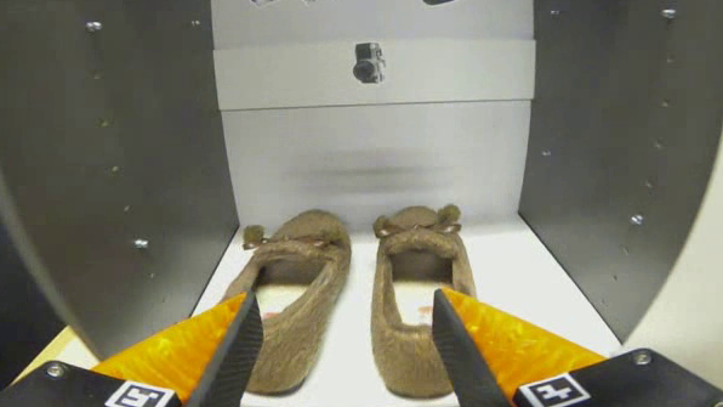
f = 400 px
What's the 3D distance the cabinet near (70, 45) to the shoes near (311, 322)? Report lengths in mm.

244 millimetres

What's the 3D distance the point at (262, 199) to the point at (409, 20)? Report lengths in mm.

282 millimetres

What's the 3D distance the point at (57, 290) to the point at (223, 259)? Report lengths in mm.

242 millimetres

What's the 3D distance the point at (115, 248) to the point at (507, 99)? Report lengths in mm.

401 millimetres

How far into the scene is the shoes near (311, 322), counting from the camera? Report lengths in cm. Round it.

25 centimetres

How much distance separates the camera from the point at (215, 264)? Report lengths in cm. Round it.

39 centimetres

